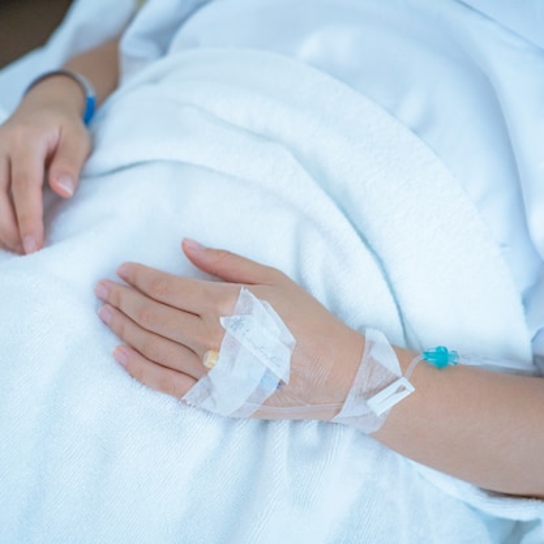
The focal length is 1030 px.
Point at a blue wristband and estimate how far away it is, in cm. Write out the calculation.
Location: (81, 85)
Endpoints: (43, 73), (94, 101)
Size in pixels = √((94 - 43)² + (101 - 73)²) = 58 px
Actual size ≈ 5.0 cm
Depth = focal length × actual size / size in pixels = 1030 × 5.0 / 58 = 88.8 cm
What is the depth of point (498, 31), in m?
0.706
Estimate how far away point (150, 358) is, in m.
0.667
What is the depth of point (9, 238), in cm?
74.9
